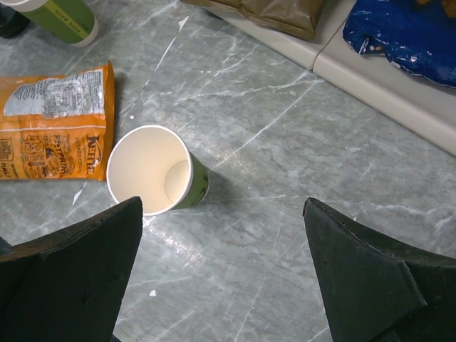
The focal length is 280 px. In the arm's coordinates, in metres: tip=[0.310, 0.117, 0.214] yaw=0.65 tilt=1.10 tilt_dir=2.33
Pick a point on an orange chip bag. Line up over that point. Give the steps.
Orange chip bag: at (58, 117)
Spot straight below the gripper: (265, 218)
Offset right in the image ~ -0.289 m
Offset up in the image ~ 0.140 m
Image right, in the arm's axes = (cos(yaw), sin(yaw)) = (cos(0.65), sin(0.65)) = (0.796, 0.605)
Image up, in the arm's axes = (-sin(yaw), cos(yaw)) = (-0.605, 0.796)
Move = offset right * image right + offset up * image up = -0.289 * (0.796, 0.605) + 0.140 * (-0.605, 0.796) = (-0.315, -0.063) m
New position = tip + move = (0.310, 0.117) + (-0.315, -0.063) = (-0.005, 0.054) m
Distance to move = sqrt((-0.315)**2 + (-0.063)**2) = 0.321 m
Lined up to begin with (within 0.02 m)? 0.321 >= 0.02, so no
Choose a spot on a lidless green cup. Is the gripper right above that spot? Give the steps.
Lidless green cup: at (152, 167)
Spot straight below the gripper: (265, 218)
Offset right in the image ~ -0.129 m
Offset up in the image ~ 0.060 m
Image right, in the arm's axes = (cos(yaw), sin(yaw)) = (cos(0.65), sin(0.65)) = (0.796, 0.605)
Image up, in the arm's axes = (-sin(yaw), cos(yaw)) = (-0.605, 0.796)
Move = offset right * image right + offset up * image up = -0.129 * (0.796, 0.605) + 0.060 * (-0.605, 0.796) = (-0.139, -0.030) m
New position = tip + move = (0.310, 0.117) + (-0.139, -0.030) = (0.171, 0.087) m
Distance to move = sqrt((-0.139)**2 + (-0.030)**2) = 0.142 m
Lined up (within 0.02 m)? 0.142 >= 0.02, so no
